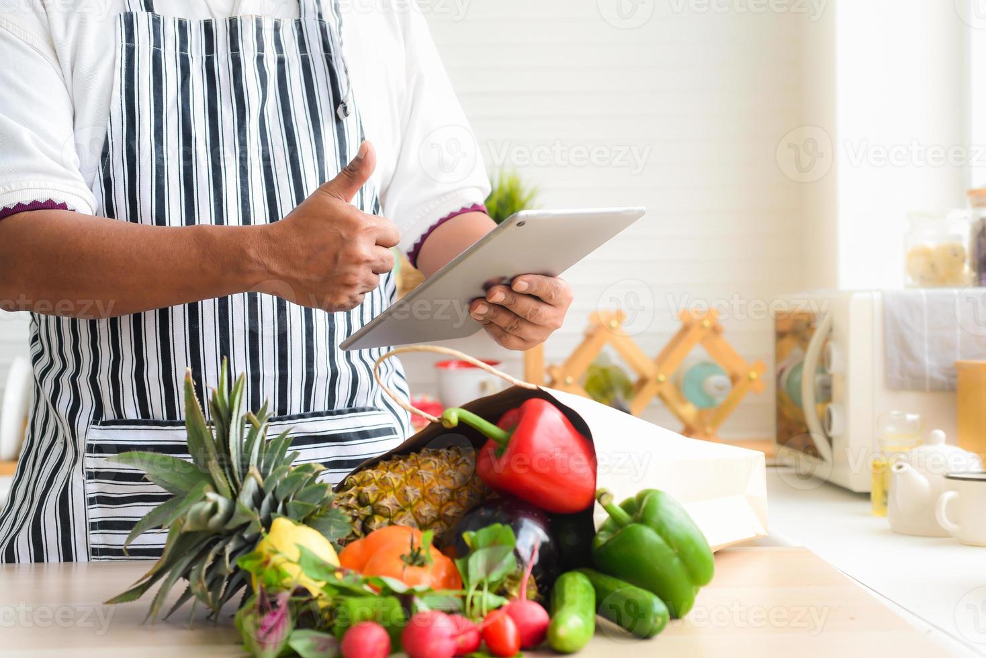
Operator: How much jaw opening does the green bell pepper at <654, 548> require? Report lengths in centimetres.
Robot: It measures about 6.4 cm.
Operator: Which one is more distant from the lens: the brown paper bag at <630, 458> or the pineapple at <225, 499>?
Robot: The brown paper bag is further.
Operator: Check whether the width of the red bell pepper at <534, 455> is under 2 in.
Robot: No
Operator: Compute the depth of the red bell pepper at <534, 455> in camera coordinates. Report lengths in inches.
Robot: 37.3 in, roughly.
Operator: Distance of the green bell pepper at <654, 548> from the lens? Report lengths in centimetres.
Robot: Estimated at 92.8 cm.
